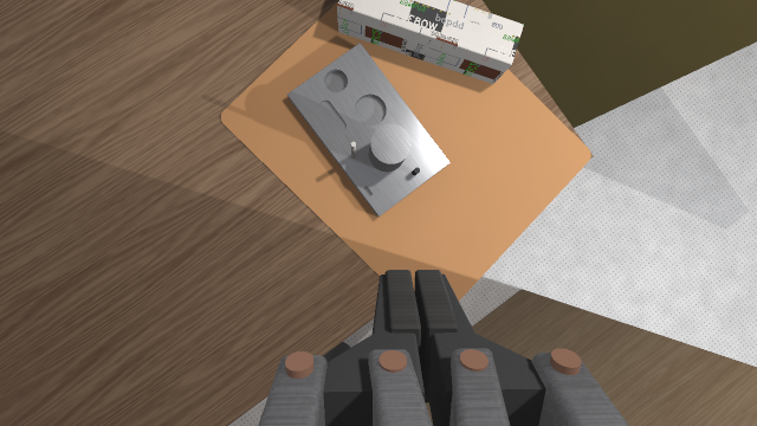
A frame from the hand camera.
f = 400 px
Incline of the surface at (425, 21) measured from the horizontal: 0°
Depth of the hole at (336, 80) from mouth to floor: 1.0cm
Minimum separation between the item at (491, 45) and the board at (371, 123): 1.0cm
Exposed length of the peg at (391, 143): 5.3cm
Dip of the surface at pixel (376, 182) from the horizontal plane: 0°
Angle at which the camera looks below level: 85°
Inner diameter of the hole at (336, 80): 2.7cm
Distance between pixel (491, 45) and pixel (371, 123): 15.5cm
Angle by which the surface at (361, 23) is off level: 90°
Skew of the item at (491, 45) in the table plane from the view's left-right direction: 17°
